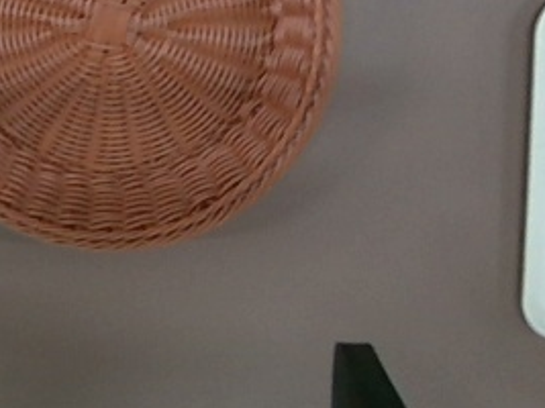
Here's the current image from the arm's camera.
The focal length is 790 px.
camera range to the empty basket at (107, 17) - 52 centimeters.
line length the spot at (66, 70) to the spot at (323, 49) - 18 centimeters.
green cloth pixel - Not in view.
